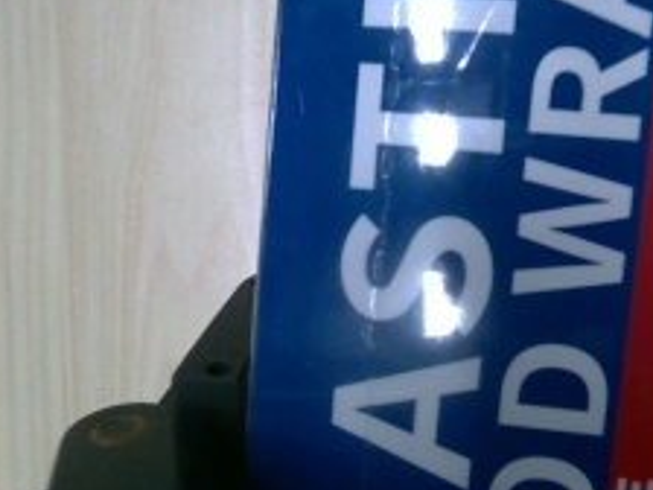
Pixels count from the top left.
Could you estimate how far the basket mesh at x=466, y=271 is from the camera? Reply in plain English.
I can't spot any basket mesh.

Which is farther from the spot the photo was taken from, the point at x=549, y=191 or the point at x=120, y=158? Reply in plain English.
It's the point at x=120, y=158.

